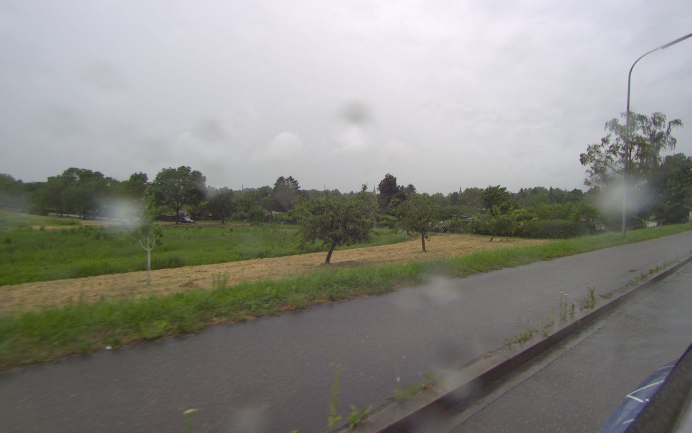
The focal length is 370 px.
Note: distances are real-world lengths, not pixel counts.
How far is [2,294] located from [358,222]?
16.6 m

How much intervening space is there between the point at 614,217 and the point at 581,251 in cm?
4085

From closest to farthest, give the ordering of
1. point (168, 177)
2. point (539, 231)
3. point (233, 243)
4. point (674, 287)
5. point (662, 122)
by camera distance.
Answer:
point (674, 287)
point (233, 243)
point (539, 231)
point (662, 122)
point (168, 177)

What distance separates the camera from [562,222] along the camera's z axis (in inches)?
1684

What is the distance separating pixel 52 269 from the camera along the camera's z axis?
23.5 metres

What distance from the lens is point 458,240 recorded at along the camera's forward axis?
4035 centimetres

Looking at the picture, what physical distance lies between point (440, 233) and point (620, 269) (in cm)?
4231

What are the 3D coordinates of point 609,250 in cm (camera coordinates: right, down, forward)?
(890, 111, 1289)

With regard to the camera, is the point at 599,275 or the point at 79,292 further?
the point at 79,292

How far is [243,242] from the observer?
128 feet

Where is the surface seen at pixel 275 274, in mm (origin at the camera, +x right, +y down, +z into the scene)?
(-3603, 2827, 18970)

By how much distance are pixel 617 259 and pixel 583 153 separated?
47690 millimetres

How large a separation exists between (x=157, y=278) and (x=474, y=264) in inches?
666

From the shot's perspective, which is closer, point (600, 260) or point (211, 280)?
point (600, 260)

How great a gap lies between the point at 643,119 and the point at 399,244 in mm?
34275

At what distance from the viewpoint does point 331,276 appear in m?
16.9

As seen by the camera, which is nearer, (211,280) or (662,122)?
(211,280)

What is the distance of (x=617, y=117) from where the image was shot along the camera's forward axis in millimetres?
48126

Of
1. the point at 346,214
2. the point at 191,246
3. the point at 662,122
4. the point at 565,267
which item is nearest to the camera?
the point at 565,267

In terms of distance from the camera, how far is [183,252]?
28039mm

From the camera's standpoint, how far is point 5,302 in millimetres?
13617

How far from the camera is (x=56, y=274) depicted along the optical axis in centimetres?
2239

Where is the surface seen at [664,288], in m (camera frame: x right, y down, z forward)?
(6.37, 1.38, 7.66)
